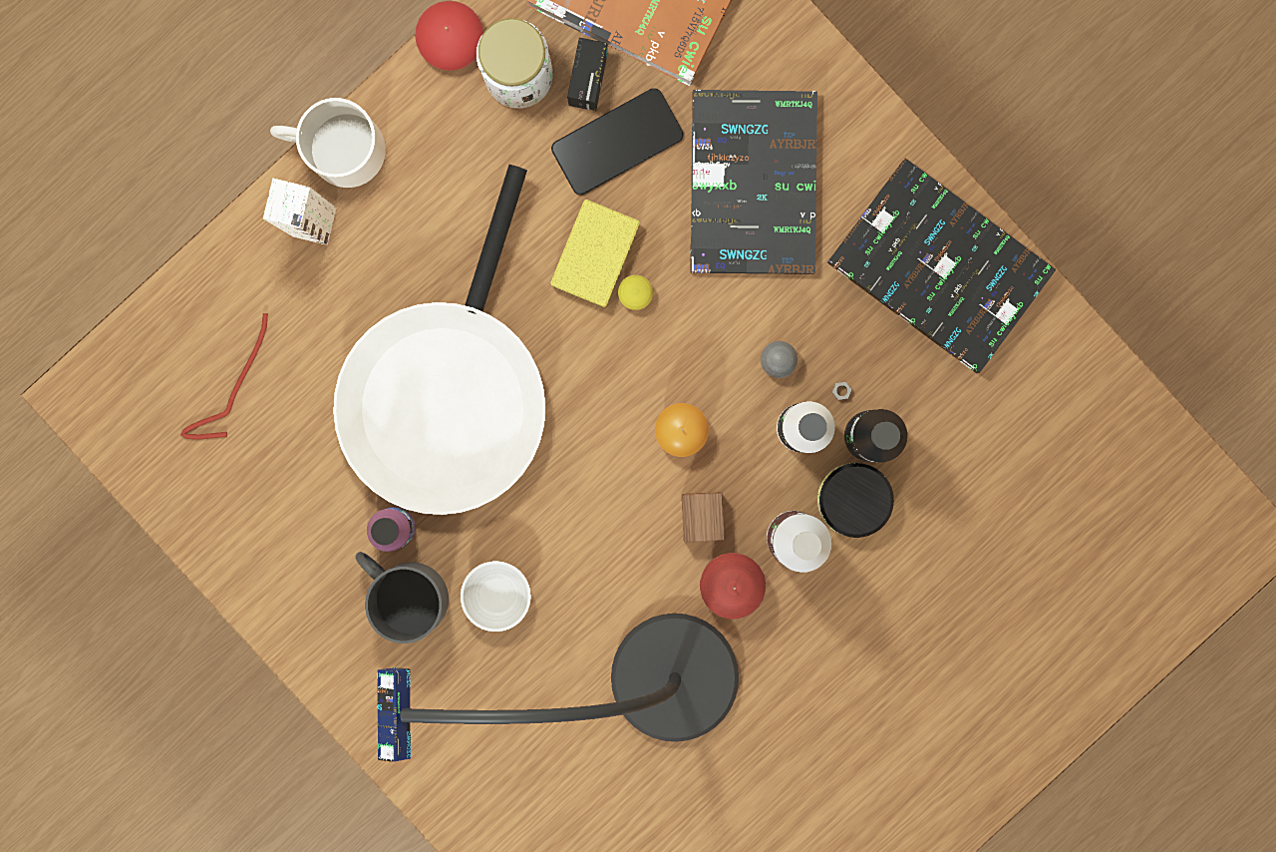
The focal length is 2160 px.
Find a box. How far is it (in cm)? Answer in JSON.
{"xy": [587, 74], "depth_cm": 243.0}
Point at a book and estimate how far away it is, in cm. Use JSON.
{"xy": [941, 265], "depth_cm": 246.8}
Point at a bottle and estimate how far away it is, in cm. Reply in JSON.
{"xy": [805, 427], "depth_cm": 232.2}
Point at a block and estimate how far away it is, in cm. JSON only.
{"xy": [703, 517], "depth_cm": 244.9}
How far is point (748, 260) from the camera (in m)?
2.474
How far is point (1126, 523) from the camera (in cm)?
249.2
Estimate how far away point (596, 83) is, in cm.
243.0
